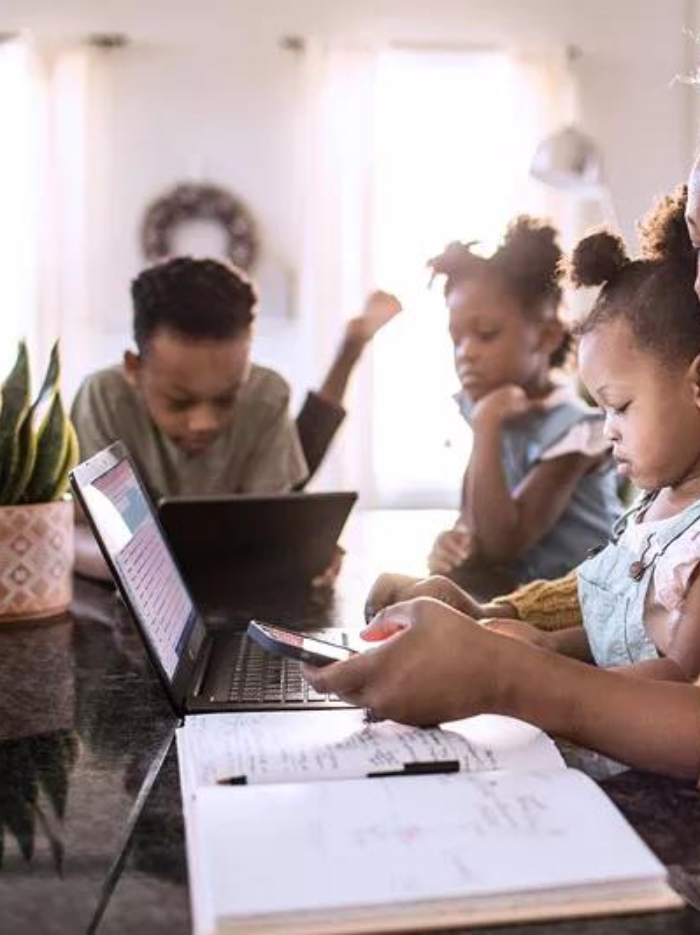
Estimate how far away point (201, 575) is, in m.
1.298
